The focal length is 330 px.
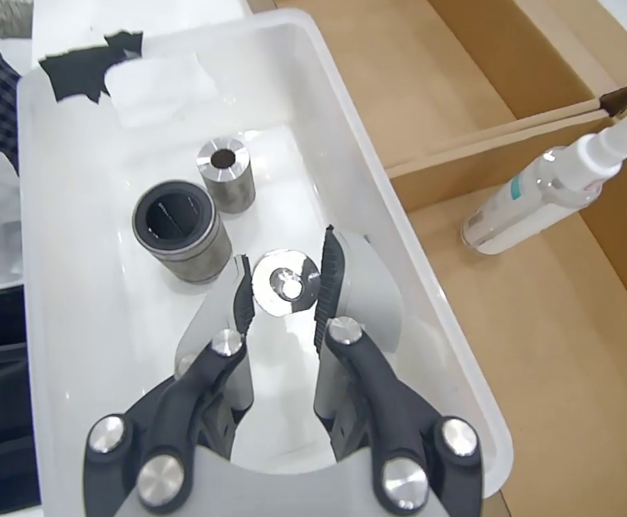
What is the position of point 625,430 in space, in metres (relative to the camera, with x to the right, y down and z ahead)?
(0.235, 0.130, 0.235)

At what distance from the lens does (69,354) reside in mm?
167

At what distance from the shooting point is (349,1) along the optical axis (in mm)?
364

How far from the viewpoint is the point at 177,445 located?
6.1cm

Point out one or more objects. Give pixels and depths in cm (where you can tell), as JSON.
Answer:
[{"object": "clear bin", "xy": [97, 320]}, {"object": "box", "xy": [554, 353], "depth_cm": 25.0}, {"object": "shiny disc", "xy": [286, 285]}]

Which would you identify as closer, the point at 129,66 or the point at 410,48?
the point at 129,66

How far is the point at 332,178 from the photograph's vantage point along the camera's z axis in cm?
24.9

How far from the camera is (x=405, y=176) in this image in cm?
21.9

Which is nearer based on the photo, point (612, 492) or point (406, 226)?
point (406, 226)

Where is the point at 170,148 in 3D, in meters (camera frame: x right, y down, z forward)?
(-0.131, -0.098, 0.286)

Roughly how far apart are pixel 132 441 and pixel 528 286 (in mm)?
291

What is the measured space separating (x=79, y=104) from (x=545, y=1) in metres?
0.57

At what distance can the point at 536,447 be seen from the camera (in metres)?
0.23

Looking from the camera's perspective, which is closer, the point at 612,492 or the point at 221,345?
the point at 221,345

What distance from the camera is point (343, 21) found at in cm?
35.2

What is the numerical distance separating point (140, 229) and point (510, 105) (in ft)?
1.16

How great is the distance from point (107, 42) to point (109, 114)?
5.4cm

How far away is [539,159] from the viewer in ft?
0.64
